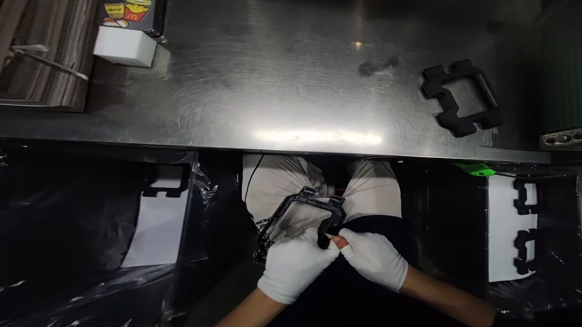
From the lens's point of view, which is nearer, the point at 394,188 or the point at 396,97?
the point at 396,97

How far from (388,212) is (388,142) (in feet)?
0.928

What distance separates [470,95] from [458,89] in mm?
32

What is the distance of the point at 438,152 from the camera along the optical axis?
213mm

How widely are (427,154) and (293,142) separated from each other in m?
0.249

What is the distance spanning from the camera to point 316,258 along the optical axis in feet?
0.864

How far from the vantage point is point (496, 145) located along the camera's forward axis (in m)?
0.182

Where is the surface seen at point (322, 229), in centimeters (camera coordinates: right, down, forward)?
(6.2, 18.1, 31.8)

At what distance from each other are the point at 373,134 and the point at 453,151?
0.168 meters

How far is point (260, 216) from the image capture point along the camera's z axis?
1.440ft

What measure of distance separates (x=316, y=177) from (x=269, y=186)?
0.208m

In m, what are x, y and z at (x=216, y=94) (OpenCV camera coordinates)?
(-0.115, -0.153, 0.318)

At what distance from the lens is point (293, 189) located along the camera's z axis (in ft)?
1.405

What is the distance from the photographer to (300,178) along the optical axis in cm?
45.0

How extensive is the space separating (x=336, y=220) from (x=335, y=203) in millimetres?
45

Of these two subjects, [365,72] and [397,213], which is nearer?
[365,72]

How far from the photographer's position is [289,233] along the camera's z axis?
0.403 meters

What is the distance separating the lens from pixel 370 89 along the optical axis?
0.826 ft

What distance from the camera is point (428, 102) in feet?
0.734

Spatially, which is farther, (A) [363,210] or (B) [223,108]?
(A) [363,210]

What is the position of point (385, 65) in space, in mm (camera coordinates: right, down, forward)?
(171, -251, 248)
